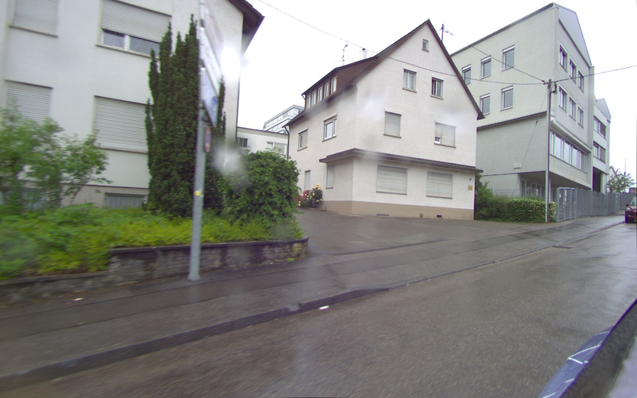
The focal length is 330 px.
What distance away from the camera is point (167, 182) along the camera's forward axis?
7.61m

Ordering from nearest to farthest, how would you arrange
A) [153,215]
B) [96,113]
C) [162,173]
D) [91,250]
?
[91,250], [153,215], [162,173], [96,113]

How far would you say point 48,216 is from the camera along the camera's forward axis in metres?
5.27

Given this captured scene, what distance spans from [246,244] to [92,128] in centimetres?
629

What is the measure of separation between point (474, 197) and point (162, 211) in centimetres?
1999

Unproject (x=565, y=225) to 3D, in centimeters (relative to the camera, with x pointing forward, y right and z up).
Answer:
(1770, 1348, -154)

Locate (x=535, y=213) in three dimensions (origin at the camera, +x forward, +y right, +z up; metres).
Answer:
(20.08, 13.52, -1.08)

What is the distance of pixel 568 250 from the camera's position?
9.78 metres

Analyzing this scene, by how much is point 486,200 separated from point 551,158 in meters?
5.43

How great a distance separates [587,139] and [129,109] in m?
39.7

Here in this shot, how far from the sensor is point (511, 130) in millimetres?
25936

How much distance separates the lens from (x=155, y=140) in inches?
296

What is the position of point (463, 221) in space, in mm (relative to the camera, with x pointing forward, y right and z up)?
(17607, 7990, -1327)

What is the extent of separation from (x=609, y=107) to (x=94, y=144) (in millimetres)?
64632

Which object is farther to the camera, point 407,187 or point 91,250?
point 407,187

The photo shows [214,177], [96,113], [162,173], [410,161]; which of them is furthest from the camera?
[410,161]

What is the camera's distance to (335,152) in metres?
19.9

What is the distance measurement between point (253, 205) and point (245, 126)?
28.3 m

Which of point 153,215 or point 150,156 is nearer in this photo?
point 153,215

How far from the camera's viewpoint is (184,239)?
18.9 feet

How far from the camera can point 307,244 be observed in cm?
822

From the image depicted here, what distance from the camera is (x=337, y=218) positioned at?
49.9 feet

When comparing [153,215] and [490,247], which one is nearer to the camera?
[153,215]
